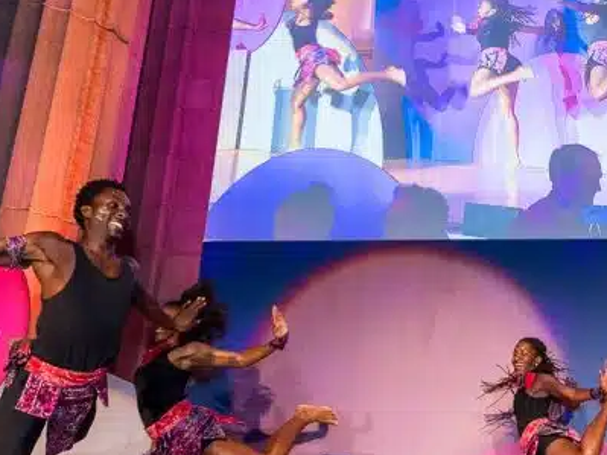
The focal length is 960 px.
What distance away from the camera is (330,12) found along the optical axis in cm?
888

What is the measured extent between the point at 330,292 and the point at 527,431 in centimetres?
266

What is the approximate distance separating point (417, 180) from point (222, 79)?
7.99 feet

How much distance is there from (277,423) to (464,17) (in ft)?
13.0

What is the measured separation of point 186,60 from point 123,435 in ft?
15.0

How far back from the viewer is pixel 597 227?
7.66 meters

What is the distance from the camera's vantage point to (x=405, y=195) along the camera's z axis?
8.14m

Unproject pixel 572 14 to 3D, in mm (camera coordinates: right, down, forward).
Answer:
(2446, -1939, 8433)

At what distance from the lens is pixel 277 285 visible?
808 centimetres

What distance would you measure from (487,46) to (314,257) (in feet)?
8.16

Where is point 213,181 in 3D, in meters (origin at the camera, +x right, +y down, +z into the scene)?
(-0.75, -0.40, 8.45)

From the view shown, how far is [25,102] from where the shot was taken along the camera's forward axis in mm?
6405

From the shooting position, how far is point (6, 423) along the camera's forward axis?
13.0 feet

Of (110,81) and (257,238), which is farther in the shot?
(257,238)

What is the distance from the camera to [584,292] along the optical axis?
7.56 metres

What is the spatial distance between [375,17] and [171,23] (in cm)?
214

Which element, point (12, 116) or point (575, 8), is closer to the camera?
point (12, 116)

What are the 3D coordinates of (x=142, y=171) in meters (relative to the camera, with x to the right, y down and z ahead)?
(-1.45, -0.53, 9.13)

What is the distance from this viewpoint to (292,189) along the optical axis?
8.24 m

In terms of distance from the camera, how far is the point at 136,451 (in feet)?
19.8
